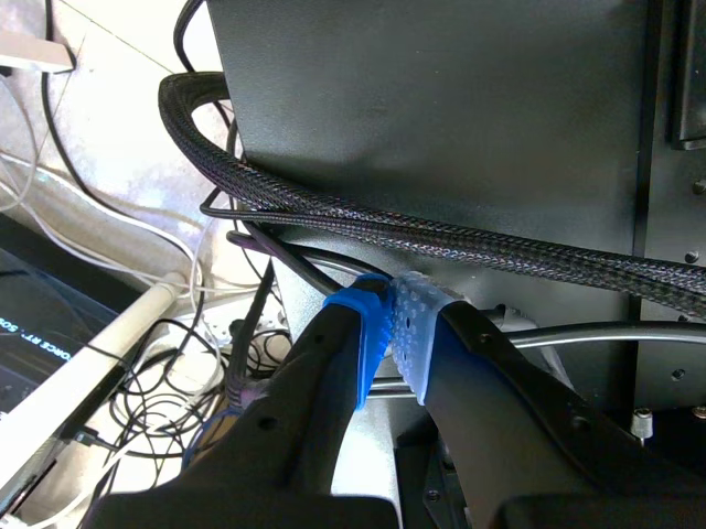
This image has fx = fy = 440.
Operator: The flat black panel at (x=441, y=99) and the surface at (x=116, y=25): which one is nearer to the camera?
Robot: flat black panel at (x=441, y=99)
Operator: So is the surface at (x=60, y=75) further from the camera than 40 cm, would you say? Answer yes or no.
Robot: Yes
